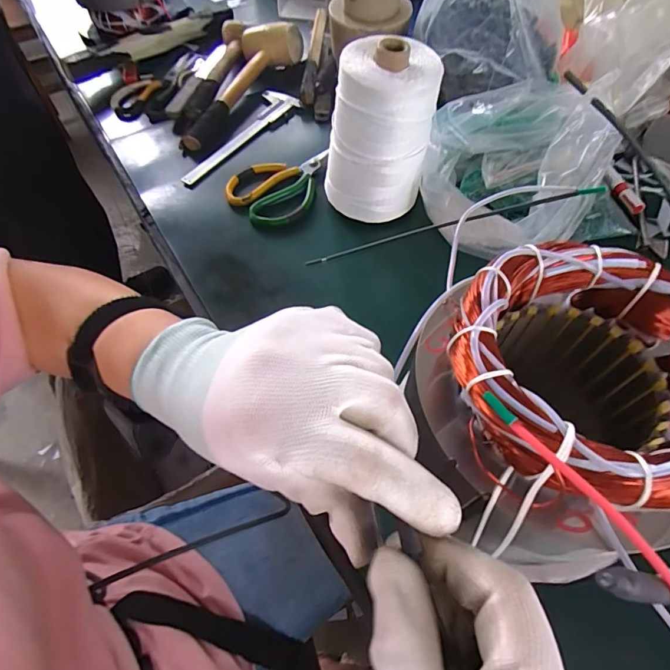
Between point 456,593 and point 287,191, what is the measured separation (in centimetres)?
47.1

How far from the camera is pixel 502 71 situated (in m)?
0.488

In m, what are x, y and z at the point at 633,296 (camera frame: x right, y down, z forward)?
(0.155, -0.020, 0.214)

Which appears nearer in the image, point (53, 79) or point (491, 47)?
point (491, 47)

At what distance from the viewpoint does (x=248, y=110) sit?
0.625 metres

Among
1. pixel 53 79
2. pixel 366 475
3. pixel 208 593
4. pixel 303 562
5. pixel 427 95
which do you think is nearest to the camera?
pixel 366 475

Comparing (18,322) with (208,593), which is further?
(208,593)

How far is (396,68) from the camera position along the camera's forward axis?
0.380 m

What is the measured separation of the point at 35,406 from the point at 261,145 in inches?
40.97

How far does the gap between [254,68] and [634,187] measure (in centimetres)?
57.7

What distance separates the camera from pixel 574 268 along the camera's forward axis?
0.216 m

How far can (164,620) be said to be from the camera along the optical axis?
13.58 inches

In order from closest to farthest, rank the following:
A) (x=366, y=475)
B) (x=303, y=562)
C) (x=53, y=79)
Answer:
(x=366, y=475) → (x=303, y=562) → (x=53, y=79)

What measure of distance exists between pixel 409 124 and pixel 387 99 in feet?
0.114

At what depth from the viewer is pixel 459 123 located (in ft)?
1.551

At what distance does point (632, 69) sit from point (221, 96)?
0.550 metres

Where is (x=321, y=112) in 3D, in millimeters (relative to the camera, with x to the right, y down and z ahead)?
(-21, -335, 611)

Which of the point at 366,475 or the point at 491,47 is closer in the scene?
the point at 366,475

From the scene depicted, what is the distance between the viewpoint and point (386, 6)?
1.815 ft

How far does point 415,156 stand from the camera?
431 mm

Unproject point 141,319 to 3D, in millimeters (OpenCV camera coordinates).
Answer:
(-124, -10, 258)

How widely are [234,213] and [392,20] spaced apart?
14.21 inches

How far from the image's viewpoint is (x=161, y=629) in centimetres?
33.8
